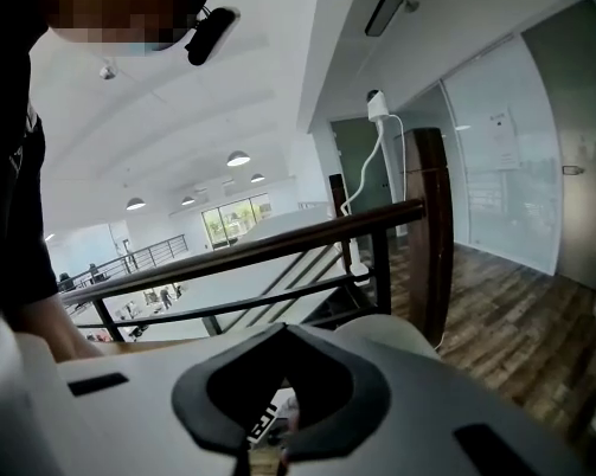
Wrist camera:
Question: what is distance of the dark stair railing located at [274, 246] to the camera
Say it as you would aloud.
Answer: fifty-eight centimetres

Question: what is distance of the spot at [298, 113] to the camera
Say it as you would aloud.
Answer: one hundred eighty-nine centimetres

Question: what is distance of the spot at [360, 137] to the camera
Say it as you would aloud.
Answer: two hundred eighty-six centimetres

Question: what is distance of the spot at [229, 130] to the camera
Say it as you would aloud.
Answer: four hundred two centimetres

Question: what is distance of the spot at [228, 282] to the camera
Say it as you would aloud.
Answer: one hundred ninety-one centimetres

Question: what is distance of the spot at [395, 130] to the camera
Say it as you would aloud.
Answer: two hundred eighty-one centimetres

